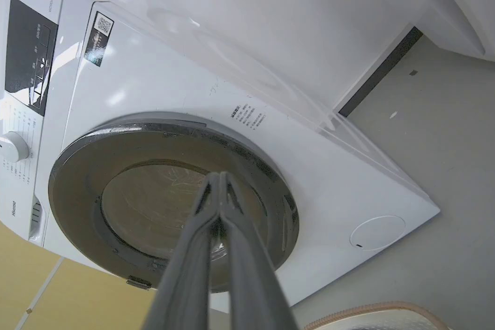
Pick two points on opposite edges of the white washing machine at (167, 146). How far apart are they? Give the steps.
Physical size ≈ 80.9 cm
Opposite edges: (3, 127), (405, 174)
Size in the image = √((405 − 3)² + (174 − 127)²) = 405 px
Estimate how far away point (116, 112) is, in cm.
36.2
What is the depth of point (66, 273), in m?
1.021
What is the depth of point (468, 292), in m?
0.370
